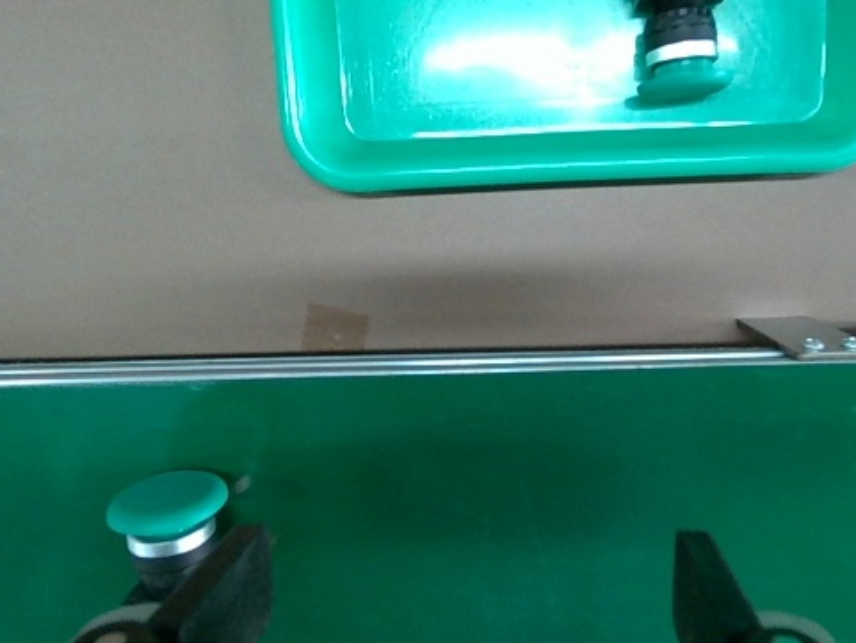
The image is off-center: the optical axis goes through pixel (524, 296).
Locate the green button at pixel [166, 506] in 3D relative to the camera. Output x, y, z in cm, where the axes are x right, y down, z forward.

(-12.9, 7.6, 24.7)

